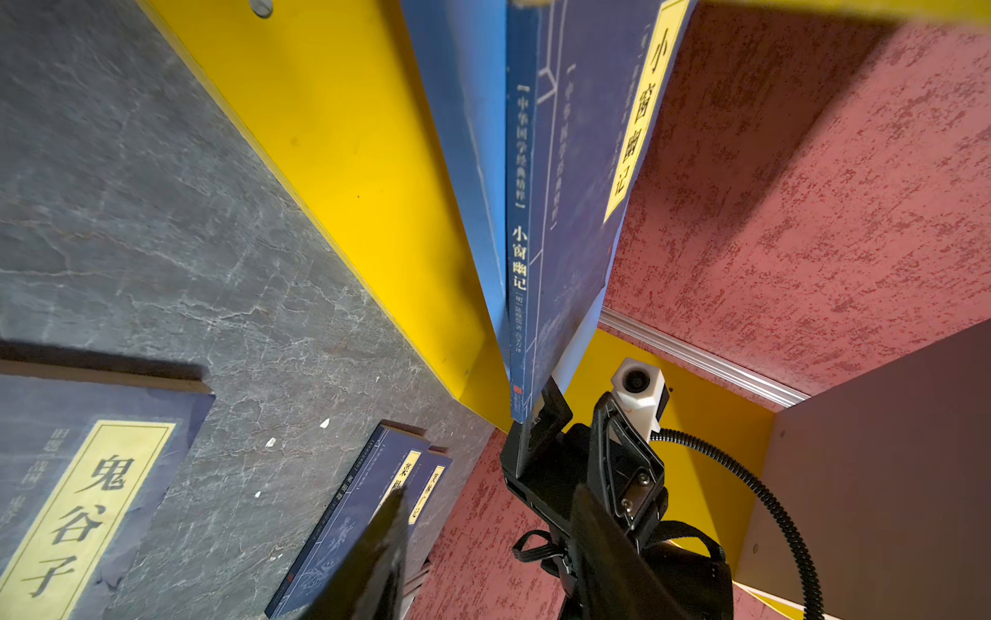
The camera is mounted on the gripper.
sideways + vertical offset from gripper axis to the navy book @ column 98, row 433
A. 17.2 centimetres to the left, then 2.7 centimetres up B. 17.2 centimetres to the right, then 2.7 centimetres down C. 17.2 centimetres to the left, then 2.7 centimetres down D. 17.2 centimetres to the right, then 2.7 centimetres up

C.

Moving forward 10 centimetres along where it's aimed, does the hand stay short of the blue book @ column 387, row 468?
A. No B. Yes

B.

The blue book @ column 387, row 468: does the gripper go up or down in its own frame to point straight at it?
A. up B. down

B.

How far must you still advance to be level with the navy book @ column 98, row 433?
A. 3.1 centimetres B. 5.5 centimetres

B.

